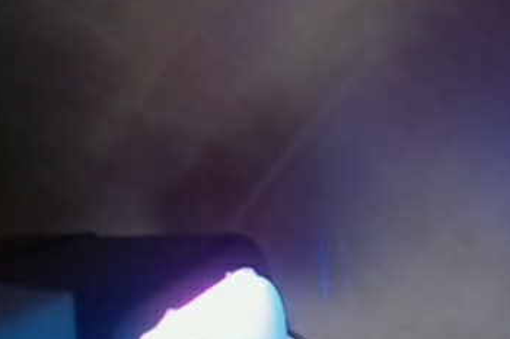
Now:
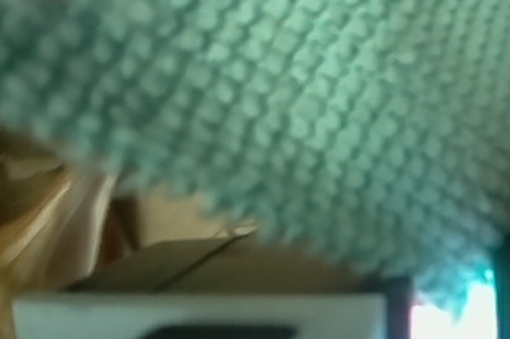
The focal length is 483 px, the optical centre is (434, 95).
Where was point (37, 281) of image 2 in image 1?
out of view
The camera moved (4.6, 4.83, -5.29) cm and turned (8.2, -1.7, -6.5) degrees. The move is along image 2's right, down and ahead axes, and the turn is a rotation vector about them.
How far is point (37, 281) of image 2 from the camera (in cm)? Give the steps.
In image 1: out of view, so can't triangulate
Estimated depth ~ 11.2 cm
